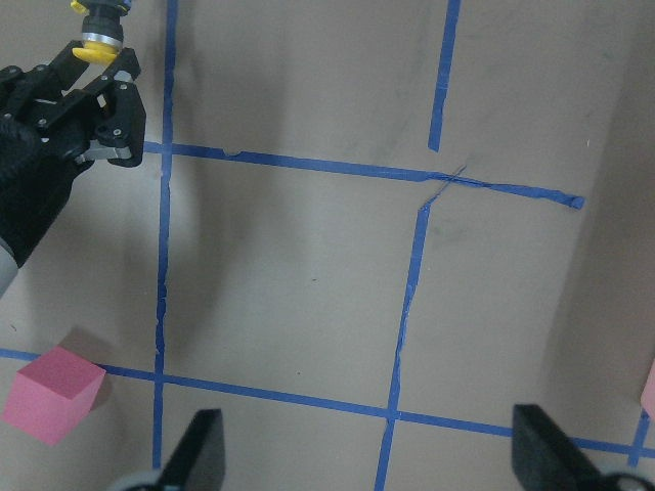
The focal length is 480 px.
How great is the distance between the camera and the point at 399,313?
0.455 meters

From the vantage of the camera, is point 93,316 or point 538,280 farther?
point 93,316

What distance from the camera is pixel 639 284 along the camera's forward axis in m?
0.425

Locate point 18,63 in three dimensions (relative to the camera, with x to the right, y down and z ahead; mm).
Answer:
(-291, -173, 444)

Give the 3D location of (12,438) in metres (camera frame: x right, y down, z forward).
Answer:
(-0.359, 0.217, 0.537)

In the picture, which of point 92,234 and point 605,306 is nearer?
point 605,306

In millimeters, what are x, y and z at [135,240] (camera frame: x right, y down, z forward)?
(-191, -6, 469)

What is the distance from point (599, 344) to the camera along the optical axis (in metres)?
0.440

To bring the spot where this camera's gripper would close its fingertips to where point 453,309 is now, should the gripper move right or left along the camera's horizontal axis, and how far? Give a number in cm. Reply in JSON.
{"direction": "right", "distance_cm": 10.6}

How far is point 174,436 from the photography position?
1.678 ft

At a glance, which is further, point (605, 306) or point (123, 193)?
point (123, 193)

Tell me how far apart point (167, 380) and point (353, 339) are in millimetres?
202

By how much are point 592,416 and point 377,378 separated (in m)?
0.209

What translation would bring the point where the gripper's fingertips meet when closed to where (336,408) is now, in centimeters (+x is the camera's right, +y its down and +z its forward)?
(-0.5, 10.7, 32.4)

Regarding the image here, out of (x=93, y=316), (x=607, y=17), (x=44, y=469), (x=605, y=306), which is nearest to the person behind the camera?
(x=607, y=17)

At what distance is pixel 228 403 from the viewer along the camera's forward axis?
496 millimetres

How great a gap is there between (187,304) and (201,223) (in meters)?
0.085

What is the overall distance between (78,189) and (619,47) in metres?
0.500

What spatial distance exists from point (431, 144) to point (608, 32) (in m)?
0.165

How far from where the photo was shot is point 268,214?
1.471 ft

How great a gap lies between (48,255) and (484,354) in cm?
44.5

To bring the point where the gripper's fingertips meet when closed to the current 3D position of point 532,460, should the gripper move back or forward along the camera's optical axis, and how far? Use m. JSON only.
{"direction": "back", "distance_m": 0.029}

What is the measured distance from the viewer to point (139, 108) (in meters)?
0.352

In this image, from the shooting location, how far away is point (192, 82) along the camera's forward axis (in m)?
0.430

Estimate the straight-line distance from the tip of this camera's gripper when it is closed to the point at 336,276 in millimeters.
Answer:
295

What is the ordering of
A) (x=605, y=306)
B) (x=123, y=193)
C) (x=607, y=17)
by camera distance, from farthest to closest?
(x=123, y=193) > (x=605, y=306) > (x=607, y=17)

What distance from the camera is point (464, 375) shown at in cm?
46.2
